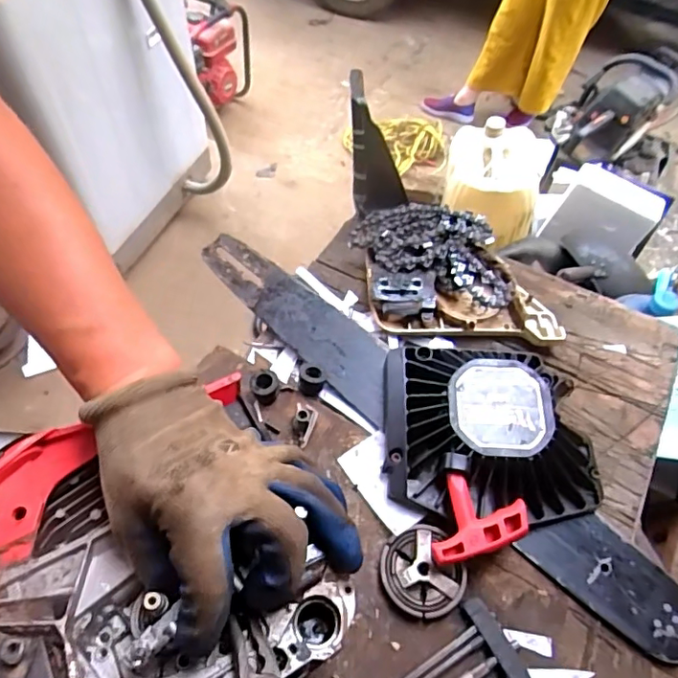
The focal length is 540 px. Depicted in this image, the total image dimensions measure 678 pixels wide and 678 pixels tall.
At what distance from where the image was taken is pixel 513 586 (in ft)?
1.368

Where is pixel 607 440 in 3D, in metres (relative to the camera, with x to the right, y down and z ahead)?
(0.244, 0.092, 0.492)

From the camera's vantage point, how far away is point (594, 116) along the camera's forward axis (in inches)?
57.10

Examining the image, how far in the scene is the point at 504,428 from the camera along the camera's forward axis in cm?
42.3

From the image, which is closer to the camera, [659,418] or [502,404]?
[502,404]

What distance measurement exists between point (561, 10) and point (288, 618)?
6.837ft

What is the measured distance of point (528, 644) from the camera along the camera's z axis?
1.296 feet

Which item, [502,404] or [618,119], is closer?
[502,404]

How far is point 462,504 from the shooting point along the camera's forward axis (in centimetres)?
40.6

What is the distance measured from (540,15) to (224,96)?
1.188m

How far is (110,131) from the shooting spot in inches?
58.24

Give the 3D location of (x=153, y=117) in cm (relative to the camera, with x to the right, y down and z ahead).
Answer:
(-50.3, -60.2, 147.0)

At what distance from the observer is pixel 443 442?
1.402ft

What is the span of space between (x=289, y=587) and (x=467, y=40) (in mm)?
2797

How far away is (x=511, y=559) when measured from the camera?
42.6cm

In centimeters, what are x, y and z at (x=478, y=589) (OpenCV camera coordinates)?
(10.7, 19.3, 41.8)

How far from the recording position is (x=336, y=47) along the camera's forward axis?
258.7 cm

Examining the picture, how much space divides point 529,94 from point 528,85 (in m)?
0.039

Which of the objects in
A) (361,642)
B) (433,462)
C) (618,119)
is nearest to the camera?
(361,642)

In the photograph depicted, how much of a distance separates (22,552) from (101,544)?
4.0 centimetres

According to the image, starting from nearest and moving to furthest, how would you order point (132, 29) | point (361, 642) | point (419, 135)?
point (361, 642) < point (132, 29) < point (419, 135)

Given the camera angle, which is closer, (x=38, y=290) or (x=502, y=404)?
(x=38, y=290)

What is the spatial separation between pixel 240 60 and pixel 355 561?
2263mm
